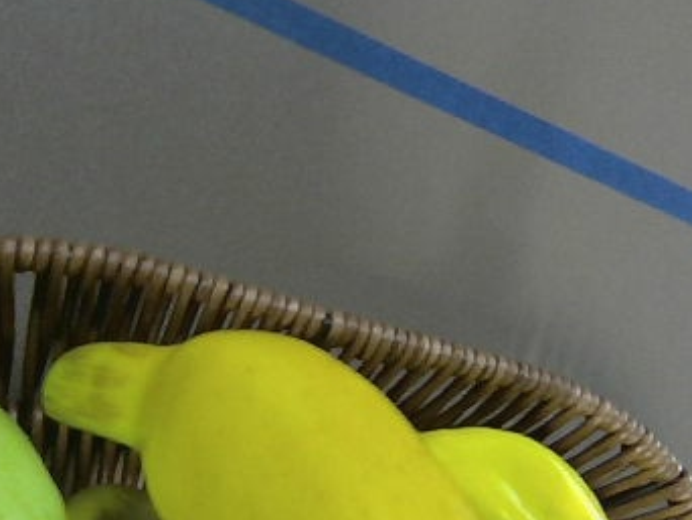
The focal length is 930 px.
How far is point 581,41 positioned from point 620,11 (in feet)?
0.063

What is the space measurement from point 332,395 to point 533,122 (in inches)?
7.00

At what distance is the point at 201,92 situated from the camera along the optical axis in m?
0.254

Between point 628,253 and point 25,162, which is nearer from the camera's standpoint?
point 25,162

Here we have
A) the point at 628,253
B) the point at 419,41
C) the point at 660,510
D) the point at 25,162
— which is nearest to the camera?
the point at 25,162

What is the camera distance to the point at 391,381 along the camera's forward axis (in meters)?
0.229

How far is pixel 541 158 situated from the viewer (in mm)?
297

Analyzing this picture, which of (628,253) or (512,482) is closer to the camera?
(512,482)

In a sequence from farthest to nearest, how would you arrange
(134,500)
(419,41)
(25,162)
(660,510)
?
(419,41)
(660,510)
(25,162)
(134,500)

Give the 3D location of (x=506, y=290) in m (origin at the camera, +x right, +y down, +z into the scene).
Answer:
(0.049, 0.009, 0.289)

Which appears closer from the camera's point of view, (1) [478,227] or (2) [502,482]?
(2) [502,482]

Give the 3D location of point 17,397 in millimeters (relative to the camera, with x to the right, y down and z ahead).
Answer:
(-75, 31, 209)

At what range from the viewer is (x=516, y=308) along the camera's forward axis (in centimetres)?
29.0

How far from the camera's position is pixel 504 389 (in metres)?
0.239

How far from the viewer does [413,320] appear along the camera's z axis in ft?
0.902

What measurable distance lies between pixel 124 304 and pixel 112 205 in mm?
50

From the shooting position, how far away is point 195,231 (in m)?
0.250

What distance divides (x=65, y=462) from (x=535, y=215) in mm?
161

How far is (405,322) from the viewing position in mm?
274

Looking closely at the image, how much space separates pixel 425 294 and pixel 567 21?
0.101 metres

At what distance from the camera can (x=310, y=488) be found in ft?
0.415

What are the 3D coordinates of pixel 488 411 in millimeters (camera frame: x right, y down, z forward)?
(37, 39, 241)

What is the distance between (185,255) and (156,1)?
6.7cm
